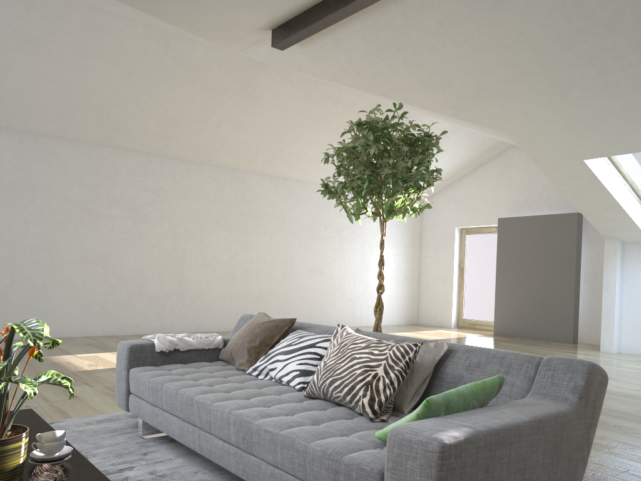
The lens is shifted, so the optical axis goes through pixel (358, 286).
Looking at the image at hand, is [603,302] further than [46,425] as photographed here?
Yes

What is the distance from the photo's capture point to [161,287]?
8.70 metres

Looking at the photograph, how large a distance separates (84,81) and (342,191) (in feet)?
15.9

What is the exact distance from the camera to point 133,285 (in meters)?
8.42

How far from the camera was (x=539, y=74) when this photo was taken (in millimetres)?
5498

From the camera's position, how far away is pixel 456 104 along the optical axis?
6404 millimetres

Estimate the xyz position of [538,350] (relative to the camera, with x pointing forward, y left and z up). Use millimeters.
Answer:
(8313, -2689, -954)

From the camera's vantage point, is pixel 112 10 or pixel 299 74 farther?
pixel 299 74

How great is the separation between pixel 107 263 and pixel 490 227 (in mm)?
7231

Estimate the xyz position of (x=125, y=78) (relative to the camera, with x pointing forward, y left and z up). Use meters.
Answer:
(6.86, 2.88, 2.57)

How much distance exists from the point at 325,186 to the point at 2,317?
19.6 ft

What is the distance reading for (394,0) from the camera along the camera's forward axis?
17.0 feet

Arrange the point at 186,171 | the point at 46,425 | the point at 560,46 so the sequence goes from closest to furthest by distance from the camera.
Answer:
1. the point at 46,425
2. the point at 560,46
3. the point at 186,171

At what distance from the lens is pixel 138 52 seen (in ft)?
21.3

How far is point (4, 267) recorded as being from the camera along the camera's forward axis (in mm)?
7305

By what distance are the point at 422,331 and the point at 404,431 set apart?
9451 millimetres

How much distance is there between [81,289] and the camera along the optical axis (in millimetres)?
7930

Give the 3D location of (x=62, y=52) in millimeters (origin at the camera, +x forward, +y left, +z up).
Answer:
(6260, 3336, 2632)

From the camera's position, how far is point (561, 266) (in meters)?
9.68

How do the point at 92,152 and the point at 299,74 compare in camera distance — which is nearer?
the point at 299,74

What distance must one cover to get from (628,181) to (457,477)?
7.07 meters

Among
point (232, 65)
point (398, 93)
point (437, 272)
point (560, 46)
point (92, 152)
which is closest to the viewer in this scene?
point (560, 46)

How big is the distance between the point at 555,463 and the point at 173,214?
8.02 meters
